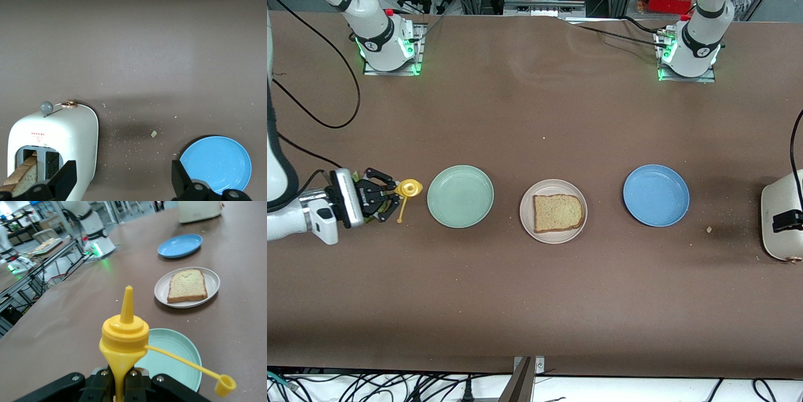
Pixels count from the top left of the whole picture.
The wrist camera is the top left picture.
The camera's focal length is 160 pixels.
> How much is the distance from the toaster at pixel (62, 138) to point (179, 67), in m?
0.317 metres
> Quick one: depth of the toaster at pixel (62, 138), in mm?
285 millimetres
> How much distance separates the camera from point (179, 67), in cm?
41.7 centimetres
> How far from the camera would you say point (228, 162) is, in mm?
447 millimetres
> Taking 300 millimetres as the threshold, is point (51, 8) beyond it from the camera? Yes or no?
Yes
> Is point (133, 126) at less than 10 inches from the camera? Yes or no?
No
